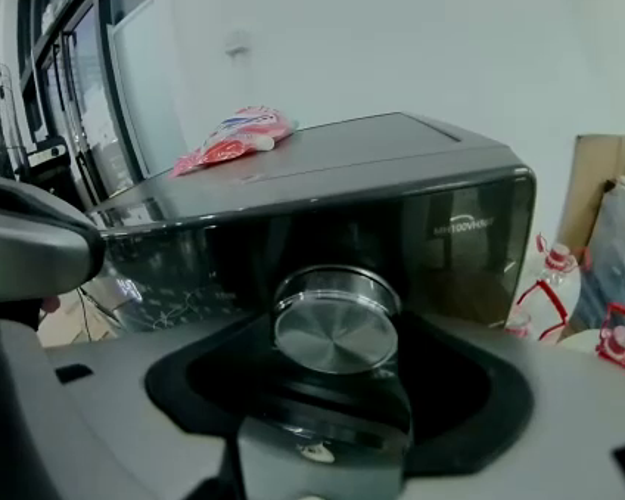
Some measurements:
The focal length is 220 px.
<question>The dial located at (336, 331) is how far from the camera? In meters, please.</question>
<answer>roughly 0.094 meters</answer>
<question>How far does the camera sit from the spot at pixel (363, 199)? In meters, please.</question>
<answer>roughly 0.085 meters</answer>
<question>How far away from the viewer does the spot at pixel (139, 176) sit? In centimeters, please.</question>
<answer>roughly 143.3 centimeters</answer>
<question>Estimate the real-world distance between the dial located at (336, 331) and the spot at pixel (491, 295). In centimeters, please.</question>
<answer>roughly 8.5 centimeters</answer>
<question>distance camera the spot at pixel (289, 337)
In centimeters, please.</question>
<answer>roughly 10.1 centimeters</answer>
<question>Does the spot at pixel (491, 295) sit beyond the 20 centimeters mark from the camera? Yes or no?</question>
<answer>no</answer>
